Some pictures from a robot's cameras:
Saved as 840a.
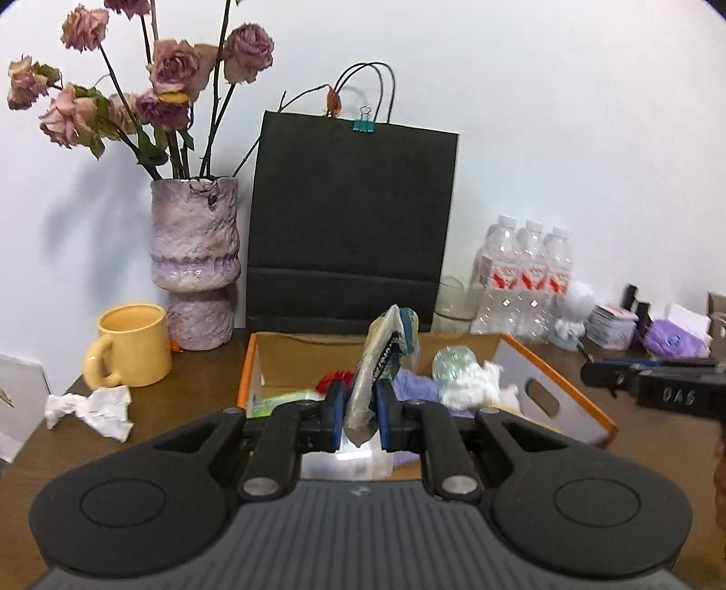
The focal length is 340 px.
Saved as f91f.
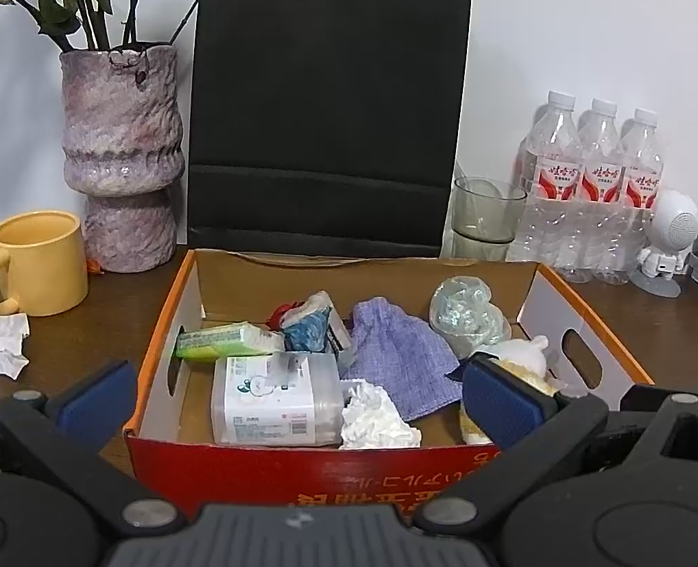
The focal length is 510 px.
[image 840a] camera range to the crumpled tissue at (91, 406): 0.263 m
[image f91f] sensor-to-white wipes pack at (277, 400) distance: 0.313 m
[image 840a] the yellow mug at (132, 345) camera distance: 0.323 m
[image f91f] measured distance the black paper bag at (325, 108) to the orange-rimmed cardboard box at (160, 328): 0.254 m
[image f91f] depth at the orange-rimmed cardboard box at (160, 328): 0.316 m
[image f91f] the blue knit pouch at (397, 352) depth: 0.410 m
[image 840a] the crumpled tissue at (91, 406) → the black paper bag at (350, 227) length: 0.374 m
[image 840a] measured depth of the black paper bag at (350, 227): 0.417 m
